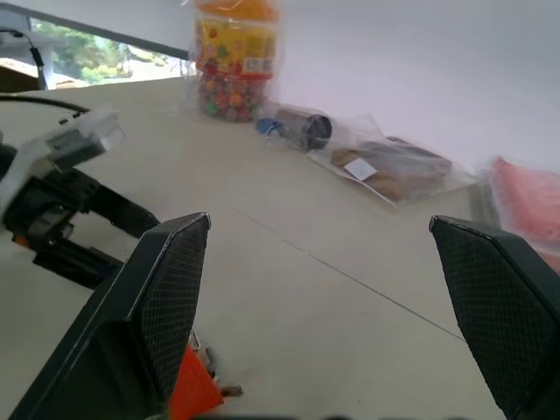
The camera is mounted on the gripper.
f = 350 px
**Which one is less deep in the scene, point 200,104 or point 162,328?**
Point 162,328

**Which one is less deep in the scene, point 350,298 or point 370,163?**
Point 350,298

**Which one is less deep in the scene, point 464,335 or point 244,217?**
Point 464,335

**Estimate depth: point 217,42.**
22.5 inches

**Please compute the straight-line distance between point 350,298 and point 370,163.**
11.1 inches

